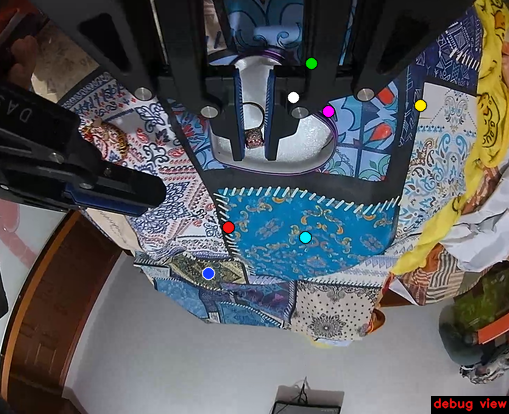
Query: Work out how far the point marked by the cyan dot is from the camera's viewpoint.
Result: about 26.9cm
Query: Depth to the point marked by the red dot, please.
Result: about 28.8cm
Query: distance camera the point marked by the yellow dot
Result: about 13.0cm
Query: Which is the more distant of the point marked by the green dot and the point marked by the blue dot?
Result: the point marked by the blue dot
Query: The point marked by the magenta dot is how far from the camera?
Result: about 14.1cm
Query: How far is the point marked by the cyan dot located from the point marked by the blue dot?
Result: about 28.3cm
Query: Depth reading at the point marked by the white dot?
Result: about 7.3cm
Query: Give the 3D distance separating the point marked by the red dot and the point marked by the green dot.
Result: about 25.0cm
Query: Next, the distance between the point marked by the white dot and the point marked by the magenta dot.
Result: about 8.4cm
